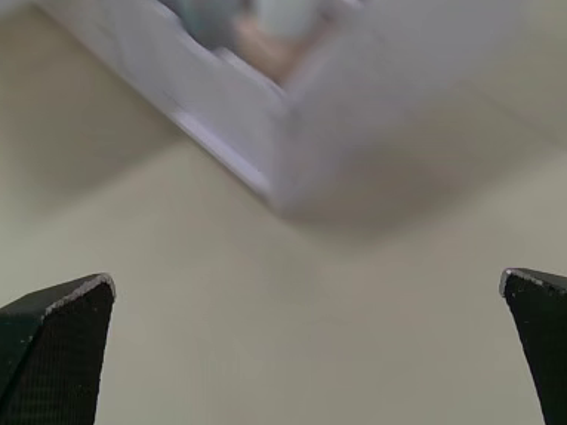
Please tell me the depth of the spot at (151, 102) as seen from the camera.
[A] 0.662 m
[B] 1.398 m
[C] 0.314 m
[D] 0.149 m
C
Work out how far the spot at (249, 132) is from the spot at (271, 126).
0.017 m
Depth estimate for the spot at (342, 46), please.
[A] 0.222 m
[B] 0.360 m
A
